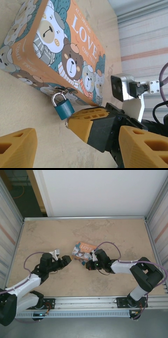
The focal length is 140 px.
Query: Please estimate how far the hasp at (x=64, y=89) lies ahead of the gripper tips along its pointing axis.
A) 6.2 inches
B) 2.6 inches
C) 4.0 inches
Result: C
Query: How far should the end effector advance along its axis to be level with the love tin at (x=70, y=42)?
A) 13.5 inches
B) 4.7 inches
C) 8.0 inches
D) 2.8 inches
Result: B
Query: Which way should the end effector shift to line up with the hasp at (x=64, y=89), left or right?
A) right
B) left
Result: B
